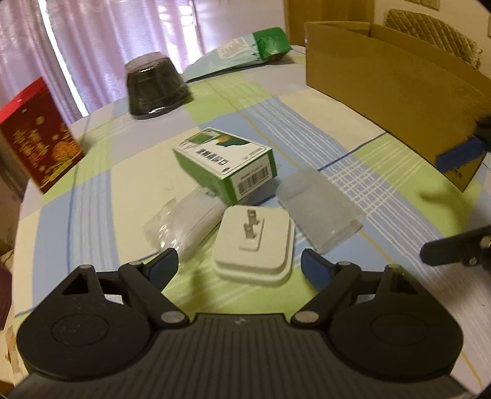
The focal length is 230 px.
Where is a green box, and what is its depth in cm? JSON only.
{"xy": [232, 165], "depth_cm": 18.9}
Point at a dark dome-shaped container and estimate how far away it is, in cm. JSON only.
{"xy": [157, 90], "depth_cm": 35.2}
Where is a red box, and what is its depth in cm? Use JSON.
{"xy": [58, 147], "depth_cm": 27.5}
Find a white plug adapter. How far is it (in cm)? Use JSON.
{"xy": [253, 248], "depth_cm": 16.3}
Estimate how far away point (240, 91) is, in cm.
38.9
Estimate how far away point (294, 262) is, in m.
0.180
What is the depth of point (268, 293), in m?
0.166
